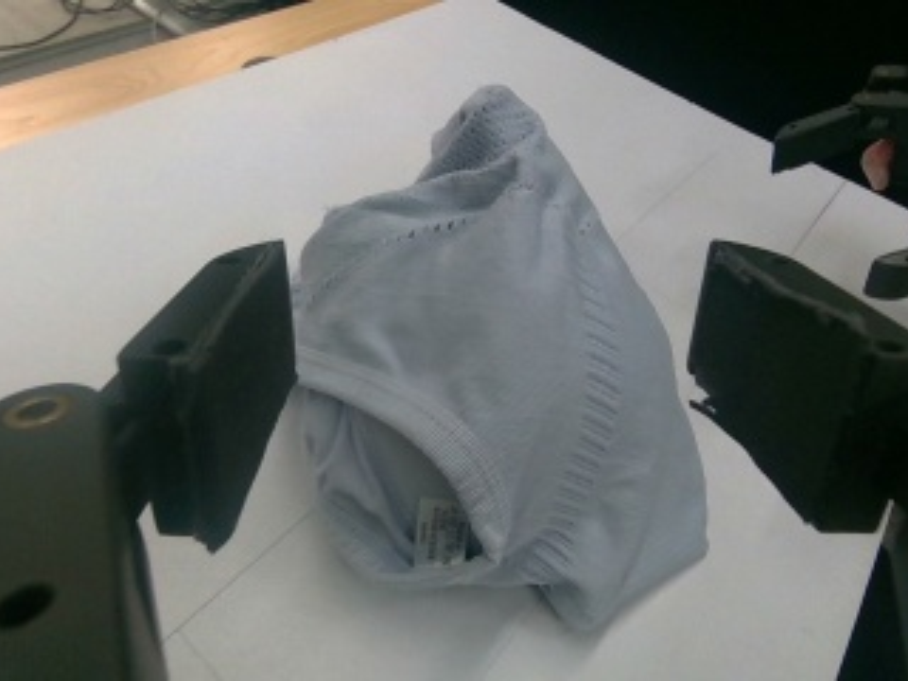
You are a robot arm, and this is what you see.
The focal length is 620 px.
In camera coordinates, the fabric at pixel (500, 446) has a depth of 0.186 m.
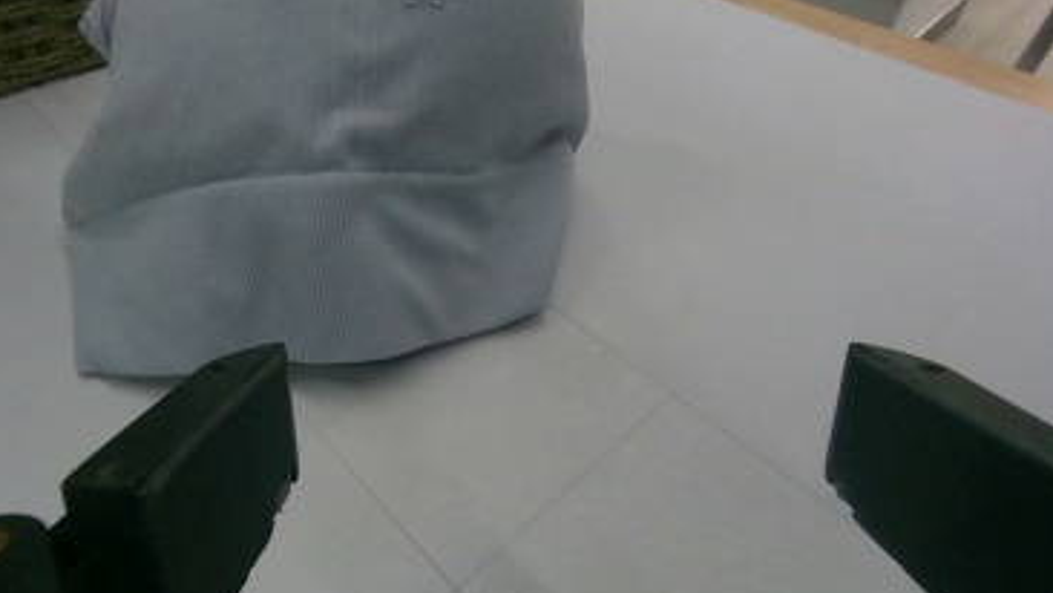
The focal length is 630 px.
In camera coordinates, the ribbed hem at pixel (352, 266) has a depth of 0.184 m.
